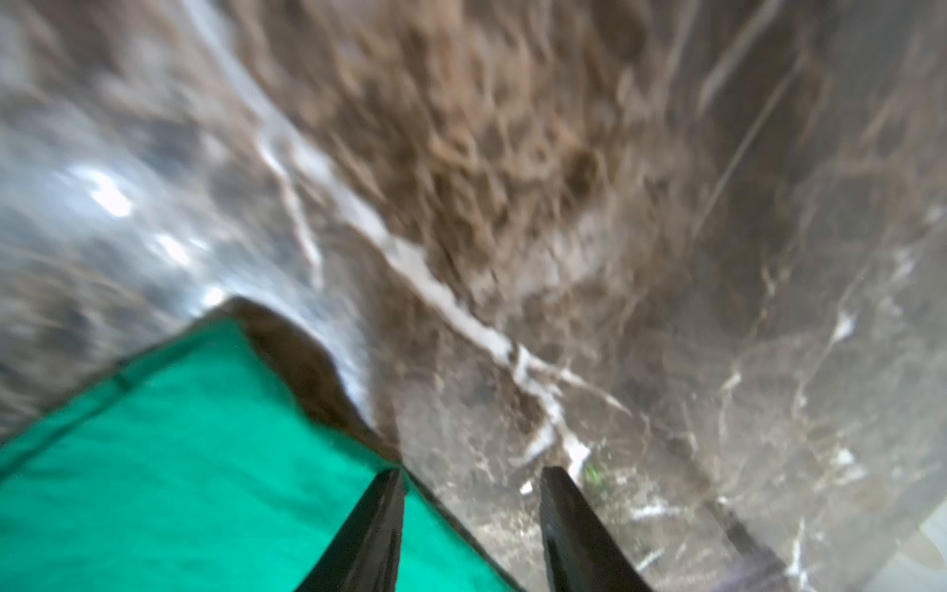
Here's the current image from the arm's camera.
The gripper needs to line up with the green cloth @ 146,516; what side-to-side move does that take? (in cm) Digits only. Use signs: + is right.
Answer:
-8.6
